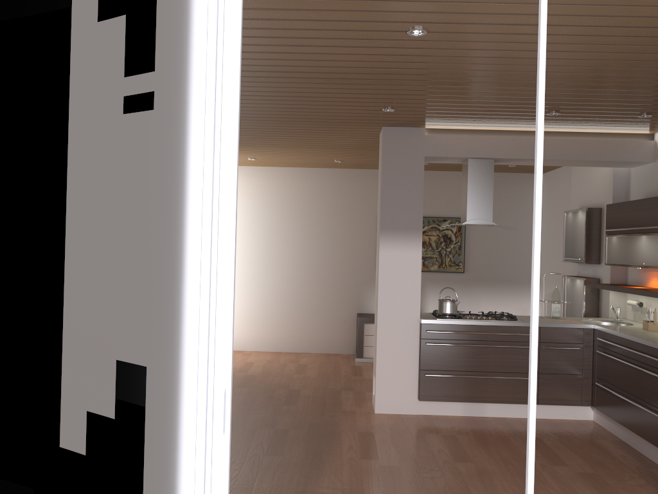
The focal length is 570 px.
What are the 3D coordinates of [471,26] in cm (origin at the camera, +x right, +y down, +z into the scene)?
(73, -113, 291)

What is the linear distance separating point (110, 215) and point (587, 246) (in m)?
5.40

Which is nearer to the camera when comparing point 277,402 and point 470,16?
point 470,16

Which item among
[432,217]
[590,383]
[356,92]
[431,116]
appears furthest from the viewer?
[432,217]

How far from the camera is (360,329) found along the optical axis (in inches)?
306

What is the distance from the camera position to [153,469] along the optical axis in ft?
6.35

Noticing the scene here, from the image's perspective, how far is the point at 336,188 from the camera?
8.32 m

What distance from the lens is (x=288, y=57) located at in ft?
11.4

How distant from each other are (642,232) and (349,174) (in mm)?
4253

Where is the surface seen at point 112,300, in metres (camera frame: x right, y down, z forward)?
(-0.74, 0.18, 1.94)

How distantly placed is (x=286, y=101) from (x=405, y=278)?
198cm

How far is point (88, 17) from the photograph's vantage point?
194cm

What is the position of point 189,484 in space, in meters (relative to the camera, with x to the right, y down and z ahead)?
(-0.47, 0.80, 1.93)

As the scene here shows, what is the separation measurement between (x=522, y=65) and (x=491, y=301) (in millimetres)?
5265

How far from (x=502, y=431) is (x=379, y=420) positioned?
1.06m

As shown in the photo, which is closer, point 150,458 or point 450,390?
point 150,458

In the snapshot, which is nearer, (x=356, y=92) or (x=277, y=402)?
(x=356, y=92)

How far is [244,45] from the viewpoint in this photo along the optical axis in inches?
130

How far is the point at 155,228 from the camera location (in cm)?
193

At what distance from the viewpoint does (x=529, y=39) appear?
307cm

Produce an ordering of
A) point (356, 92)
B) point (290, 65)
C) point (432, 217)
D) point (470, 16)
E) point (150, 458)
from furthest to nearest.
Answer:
1. point (432, 217)
2. point (356, 92)
3. point (290, 65)
4. point (470, 16)
5. point (150, 458)

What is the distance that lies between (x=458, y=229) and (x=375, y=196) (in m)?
1.29

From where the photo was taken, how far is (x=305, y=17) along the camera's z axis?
2.86m
